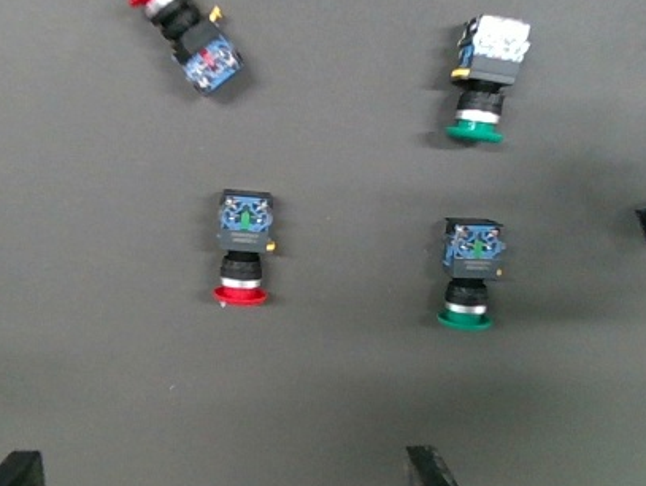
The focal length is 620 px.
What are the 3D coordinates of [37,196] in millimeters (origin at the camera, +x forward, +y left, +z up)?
(419, 203, 33)

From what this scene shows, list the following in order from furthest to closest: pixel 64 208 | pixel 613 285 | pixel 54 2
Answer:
pixel 613 285
pixel 64 208
pixel 54 2

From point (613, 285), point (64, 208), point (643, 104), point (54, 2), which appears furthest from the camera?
point (613, 285)

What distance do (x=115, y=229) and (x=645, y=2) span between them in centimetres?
39.7

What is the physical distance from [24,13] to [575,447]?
53.1 centimetres

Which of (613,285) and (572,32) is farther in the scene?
(613,285)

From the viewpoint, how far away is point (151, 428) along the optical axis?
472mm

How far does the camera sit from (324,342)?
0.472m

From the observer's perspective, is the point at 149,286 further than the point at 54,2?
Yes

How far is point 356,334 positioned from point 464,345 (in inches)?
3.35

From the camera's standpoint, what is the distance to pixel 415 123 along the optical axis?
1.442 feet

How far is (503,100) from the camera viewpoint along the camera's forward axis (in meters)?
0.418

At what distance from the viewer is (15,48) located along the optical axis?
0.394m

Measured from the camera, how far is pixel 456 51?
0.431 meters

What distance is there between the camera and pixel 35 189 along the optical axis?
41.8cm

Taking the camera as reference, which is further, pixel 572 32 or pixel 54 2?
pixel 572 32

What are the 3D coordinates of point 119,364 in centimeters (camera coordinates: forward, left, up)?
(45.6, 15.5, -9.3)

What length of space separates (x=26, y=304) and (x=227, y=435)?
0.186 metres

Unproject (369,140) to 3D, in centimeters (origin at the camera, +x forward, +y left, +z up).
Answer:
(43.9, -3.1, 7.2)

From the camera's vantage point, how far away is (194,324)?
456 millimetres

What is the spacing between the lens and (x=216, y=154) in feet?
1.405

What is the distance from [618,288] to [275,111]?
0.962 ft

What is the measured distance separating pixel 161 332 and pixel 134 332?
2.0cm
